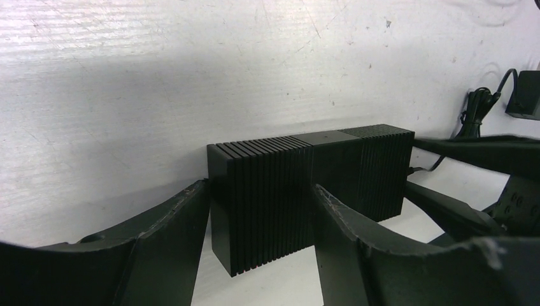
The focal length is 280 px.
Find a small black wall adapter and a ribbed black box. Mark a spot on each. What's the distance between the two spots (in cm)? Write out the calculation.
Small black wall adapter: at (522, 108), depth ≈ 30.3 cm
Ribbed black box: at (351, 159), depth ≈ 16.7 cm
Offset in the image plane ≈ 23.9 cm
Depth offset = 30.3 − 16.7 = 13.6 cm
Distance = √(offset in the image plane² + depth offset²) = √(23.9² + 13.6²) = 27.5 cm
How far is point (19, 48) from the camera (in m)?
0.100
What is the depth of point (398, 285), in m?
0.052
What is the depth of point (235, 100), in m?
0.148
